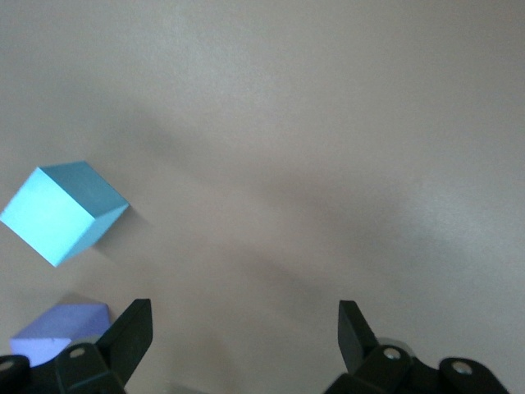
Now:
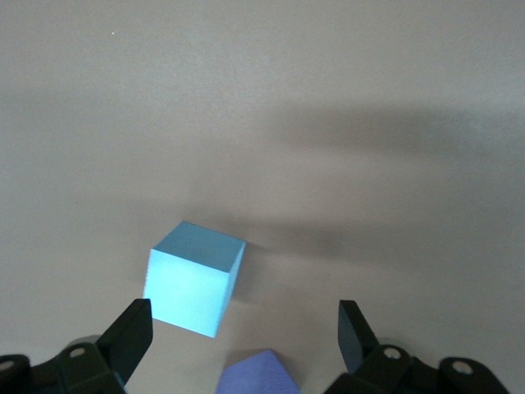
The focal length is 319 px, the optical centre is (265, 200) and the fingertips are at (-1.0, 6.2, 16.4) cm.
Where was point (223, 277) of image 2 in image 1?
[88, 220]
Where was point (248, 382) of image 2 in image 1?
[68, 322]
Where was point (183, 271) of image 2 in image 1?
[56, 199]
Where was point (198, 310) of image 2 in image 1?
[52, 237]
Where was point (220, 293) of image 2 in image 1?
[79, 231]
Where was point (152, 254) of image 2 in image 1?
[35, 171]
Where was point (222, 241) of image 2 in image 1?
[107, 193]
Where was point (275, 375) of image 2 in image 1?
[96, 327]
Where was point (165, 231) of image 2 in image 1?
[63, 160]
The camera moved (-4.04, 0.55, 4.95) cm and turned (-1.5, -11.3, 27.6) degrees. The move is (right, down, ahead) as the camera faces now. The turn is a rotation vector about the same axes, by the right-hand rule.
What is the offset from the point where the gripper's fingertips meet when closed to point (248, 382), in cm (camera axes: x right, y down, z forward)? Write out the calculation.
Match in image 1: (68, 322)
Lens distortion: small
Corrected for the turn = (68, 322) rotated by (1.5, 11.3, -27.6) degrees = (213, 361)
Shift in x = 213 − 248 = -35 px
Pixels from centre = 213 − 265 = -52 px
Depth = (focal length × move right − pixels from centre × move ahead) / shift = (319 × (-4.04) − (-52) × 4.95) / (-35) = (-1288.76 − (-257.4)) / (-35) = -1031.36 / (-35) = 29.5 cm
Right of the camera ≈ -1.5 cm
Down from the camera ≈ 17.1 cm
Offset = (right, down, depth) − fingertips = (-1.5, 17.1, 29.5) − (-1.0, 6.2, 16.4) = (-0.5, 10.9, 13.1) cm
Between the fingers? no
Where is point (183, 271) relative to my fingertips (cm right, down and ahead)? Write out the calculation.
Match in image 1: (56, 199)
Lens distortion: small, but there's too little parallax to triangulate reliably
Depth ≈ 22.7 cm
Right of the camera = (x − centre x) × depth / focal length = (183 − 265) × 22.7 / 319 = -5.8 cm
Down from the camera = (y − centre y) × depth / focal length = (271 − 200) × 22.7 / 319 = 5.1 cm
Offset = (right, down, depth) − fingertips = (-5.8, 5.1, 22.7) − (-1.0, 6.2, 16.4) = (-4.8, -1.1, 6.3) cm
Between the fingers? no
